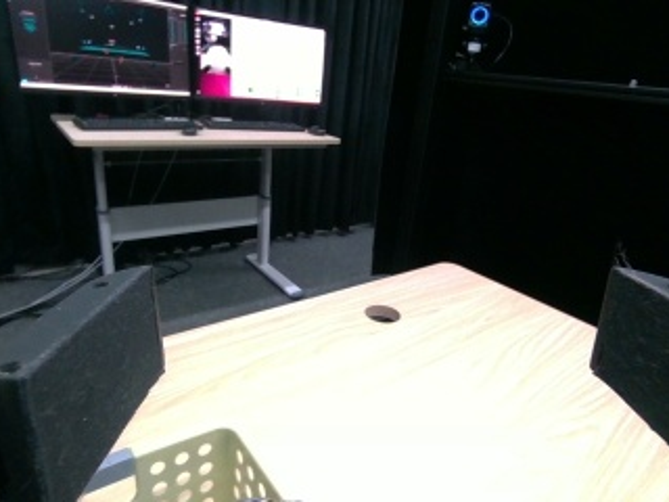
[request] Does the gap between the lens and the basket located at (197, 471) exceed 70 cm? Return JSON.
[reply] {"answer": false}
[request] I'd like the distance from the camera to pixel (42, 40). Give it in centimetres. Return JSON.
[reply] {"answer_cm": 157.0}
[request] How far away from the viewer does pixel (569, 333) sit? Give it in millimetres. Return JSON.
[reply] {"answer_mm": 627}
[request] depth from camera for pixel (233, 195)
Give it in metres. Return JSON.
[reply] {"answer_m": 2.395}
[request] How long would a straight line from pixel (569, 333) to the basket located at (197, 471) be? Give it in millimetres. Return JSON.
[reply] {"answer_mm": 534}
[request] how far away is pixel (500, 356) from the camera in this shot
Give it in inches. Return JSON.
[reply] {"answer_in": 21.9}
